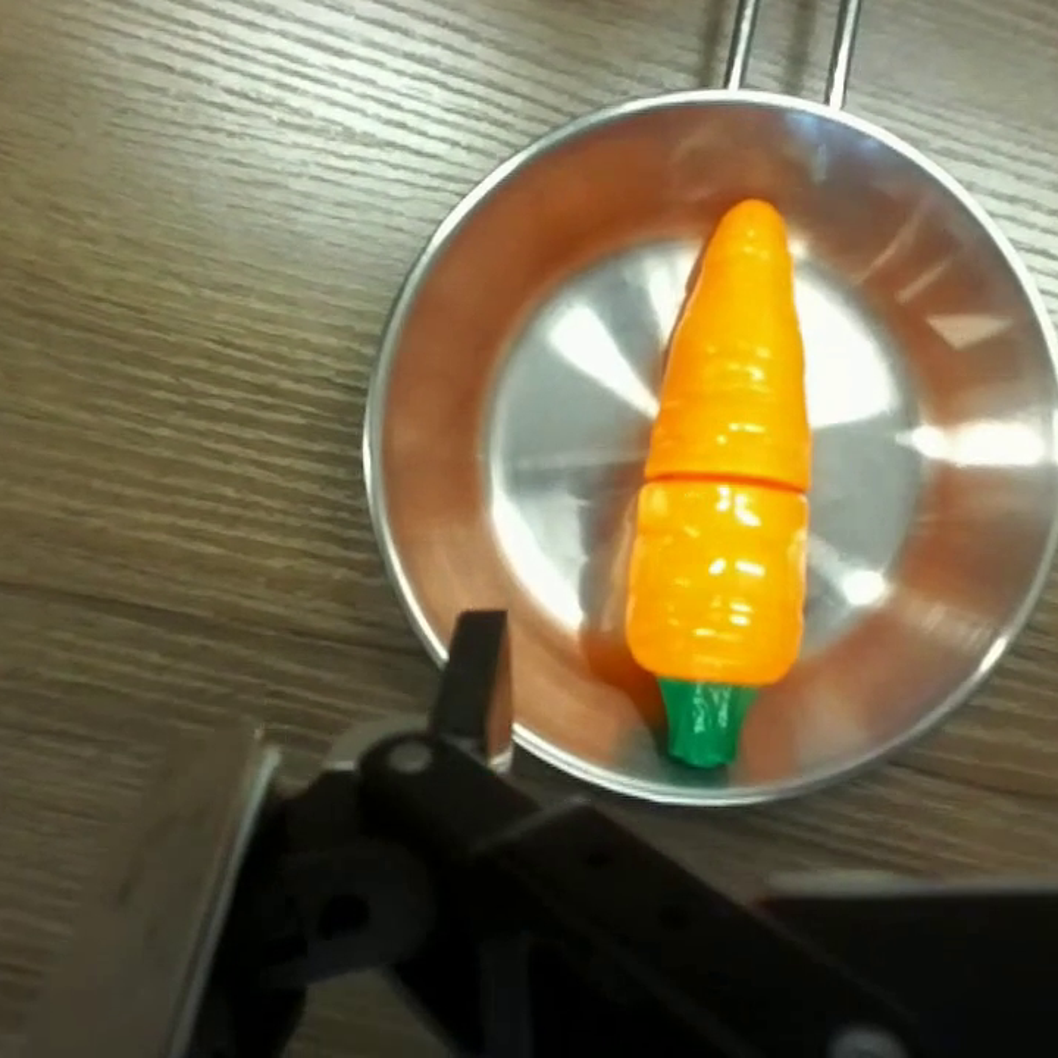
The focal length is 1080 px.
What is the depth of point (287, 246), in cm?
22.9
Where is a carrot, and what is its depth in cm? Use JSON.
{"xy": [722, 512], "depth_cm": 20.3}
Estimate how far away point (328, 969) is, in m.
0.113
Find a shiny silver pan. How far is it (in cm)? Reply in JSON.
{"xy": [545, 284], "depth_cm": 22.6}
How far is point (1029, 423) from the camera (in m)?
0.221
